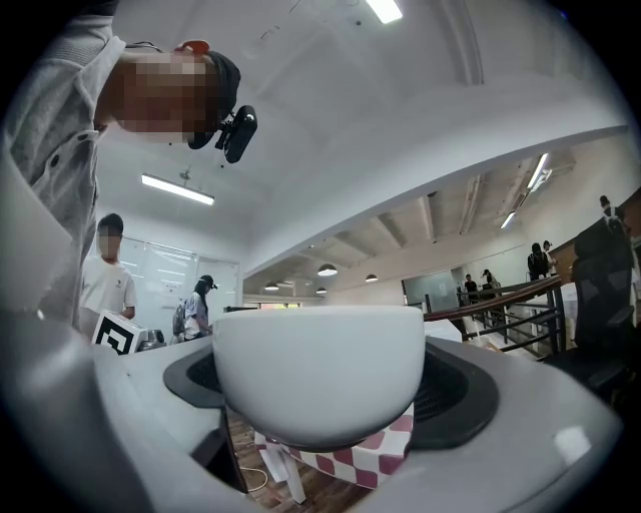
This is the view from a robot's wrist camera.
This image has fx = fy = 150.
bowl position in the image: 321,370
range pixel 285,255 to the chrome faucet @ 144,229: no chrome faucet in this image
